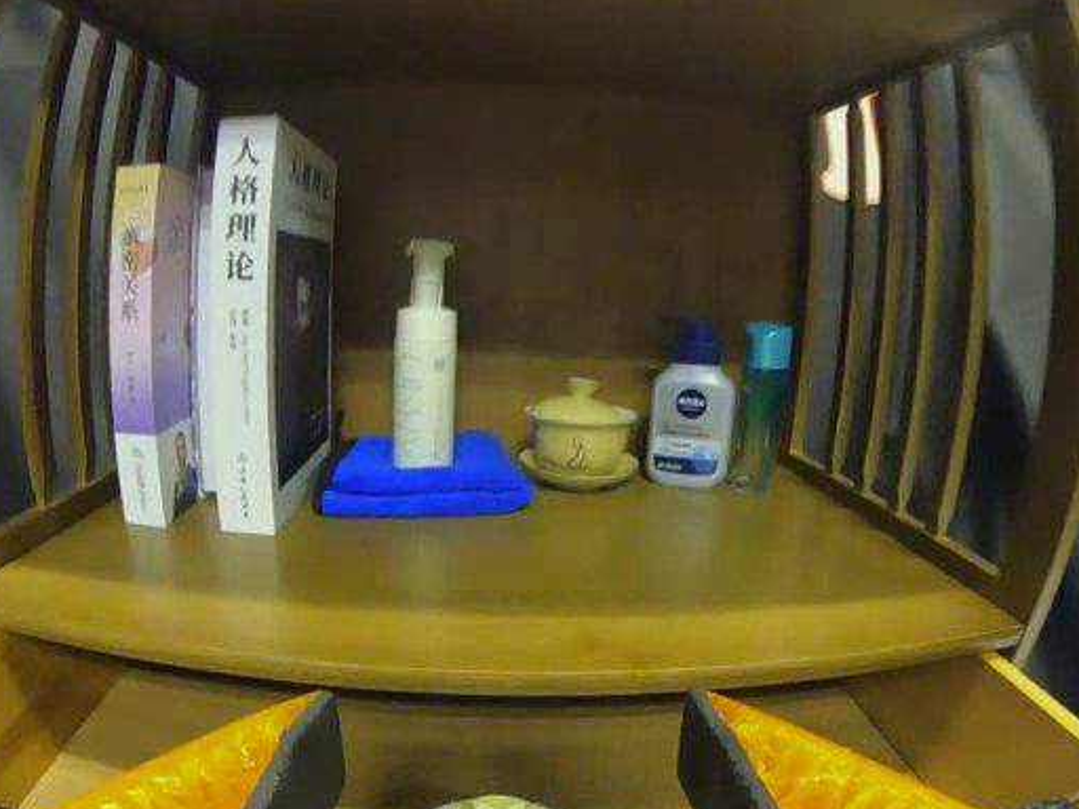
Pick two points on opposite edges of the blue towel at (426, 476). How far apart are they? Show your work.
Physical size ≈ 12.2 cm
Opposite edges: (332, 480), (522, 472)
Size in pixels = √((522 − 332)² + (480 − 472)²) = 190 px
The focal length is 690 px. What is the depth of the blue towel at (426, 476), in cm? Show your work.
Distance = focal length × physical size ÷ size in pixels = 690 × 12.2 ÷ 190 = 44.3 cm
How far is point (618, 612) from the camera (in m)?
0.311
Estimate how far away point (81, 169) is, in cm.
33.0
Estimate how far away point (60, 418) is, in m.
0.366
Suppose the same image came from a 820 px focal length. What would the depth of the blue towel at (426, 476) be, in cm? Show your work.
Distance = focal length × physical size ÷ size in pixels = 820 × 12.2 ÷ 190 = 52.7 cm
